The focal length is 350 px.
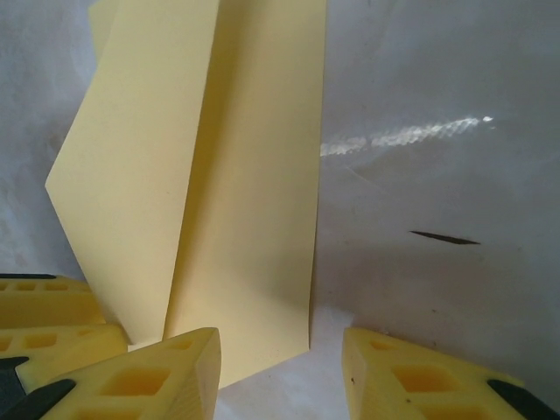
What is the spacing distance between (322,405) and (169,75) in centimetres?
11.3

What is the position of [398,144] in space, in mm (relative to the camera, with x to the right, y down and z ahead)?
(25, -15, 73)

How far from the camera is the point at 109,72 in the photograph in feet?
0.398

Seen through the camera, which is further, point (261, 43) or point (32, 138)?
point (32, 138)

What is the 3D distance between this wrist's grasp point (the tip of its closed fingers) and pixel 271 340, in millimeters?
19

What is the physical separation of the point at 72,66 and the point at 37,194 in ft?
0.297

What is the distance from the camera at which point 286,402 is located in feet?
0.380

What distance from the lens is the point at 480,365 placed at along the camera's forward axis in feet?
0.247

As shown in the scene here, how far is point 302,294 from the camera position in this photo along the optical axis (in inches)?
3.91

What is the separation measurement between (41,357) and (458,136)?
0.134 m

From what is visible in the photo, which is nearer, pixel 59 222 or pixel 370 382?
pixel 370 382

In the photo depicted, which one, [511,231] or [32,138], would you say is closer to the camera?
[511,231]

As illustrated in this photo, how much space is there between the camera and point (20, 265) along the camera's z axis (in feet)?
0.799

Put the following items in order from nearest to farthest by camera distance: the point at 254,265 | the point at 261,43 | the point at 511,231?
the point at 511,231, the point at 261,43, the point at 254,265

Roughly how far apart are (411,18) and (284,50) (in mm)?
29

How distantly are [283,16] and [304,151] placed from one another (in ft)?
0.105

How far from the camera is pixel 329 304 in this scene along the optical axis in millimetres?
95

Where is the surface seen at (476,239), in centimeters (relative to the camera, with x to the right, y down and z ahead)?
(4.0, 0.5, 6.9)

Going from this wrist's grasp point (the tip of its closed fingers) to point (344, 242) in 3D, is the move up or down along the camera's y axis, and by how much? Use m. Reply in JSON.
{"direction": "up", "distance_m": 0.028}

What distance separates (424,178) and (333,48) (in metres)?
0.035

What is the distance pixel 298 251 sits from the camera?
0.096 meters

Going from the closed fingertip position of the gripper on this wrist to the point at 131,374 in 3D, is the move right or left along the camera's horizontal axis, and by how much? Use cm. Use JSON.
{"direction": "left", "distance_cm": 3.1}

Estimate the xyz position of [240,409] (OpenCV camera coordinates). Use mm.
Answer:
(-16, 76, 133)

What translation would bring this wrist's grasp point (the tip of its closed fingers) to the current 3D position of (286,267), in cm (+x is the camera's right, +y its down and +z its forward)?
(0.1, -2.0, 0.6)

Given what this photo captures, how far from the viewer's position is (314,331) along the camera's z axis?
10.1 centimetres

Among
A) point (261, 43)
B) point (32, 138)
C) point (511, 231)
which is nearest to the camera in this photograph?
point (511, 231)

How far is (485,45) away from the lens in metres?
0.060
